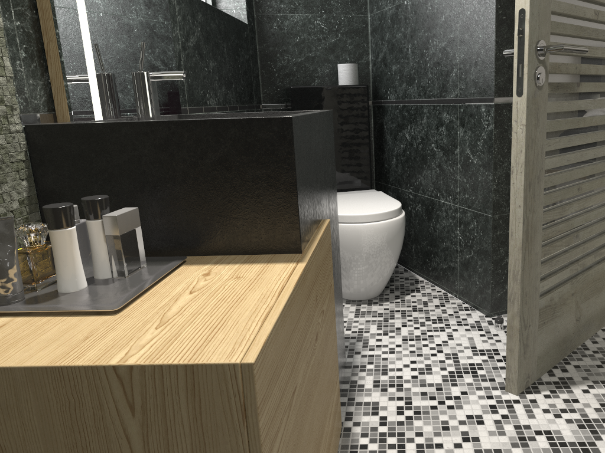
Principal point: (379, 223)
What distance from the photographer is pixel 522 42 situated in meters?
1.63

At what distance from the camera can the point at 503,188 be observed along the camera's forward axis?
2.46m

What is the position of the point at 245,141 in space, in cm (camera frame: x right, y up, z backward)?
(-31, 19, -118)

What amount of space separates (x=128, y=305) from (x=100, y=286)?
141mm

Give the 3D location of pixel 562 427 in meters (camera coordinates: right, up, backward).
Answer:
(0.61, -0.68, -1.72)

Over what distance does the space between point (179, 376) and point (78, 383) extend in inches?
5.8

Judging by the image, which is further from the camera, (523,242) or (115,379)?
(523,242)

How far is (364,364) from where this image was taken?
2.17 metres

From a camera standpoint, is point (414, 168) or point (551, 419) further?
point (414, 168)

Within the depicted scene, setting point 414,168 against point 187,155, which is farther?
point 414,168

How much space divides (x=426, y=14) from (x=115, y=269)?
191 inches

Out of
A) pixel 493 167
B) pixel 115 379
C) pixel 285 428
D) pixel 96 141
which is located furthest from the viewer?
pixel 493 167

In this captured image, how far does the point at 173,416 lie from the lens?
746 millimetres

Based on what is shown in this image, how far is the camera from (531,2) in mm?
1600

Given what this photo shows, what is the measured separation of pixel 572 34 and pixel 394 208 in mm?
1185

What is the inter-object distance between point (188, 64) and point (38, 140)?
3.49ft

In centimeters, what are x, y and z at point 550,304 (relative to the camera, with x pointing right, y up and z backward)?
(66, -32, -200)

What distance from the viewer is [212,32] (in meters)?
2.45

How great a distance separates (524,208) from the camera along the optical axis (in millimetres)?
1753

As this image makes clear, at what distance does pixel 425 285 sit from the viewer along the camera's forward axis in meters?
3.07

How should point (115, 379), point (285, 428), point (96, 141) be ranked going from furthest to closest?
point (96, 141) → point (285, 428) → point (115, 379)

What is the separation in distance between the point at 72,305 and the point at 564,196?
1.63 m

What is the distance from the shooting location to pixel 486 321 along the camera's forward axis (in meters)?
2.55
